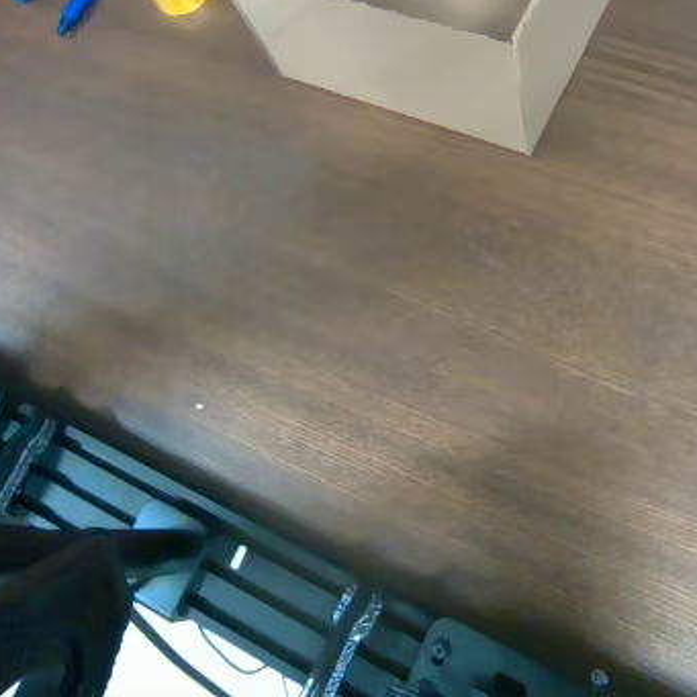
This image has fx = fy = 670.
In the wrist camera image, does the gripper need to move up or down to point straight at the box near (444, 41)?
Up
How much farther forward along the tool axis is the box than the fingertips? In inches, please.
11.7 inches
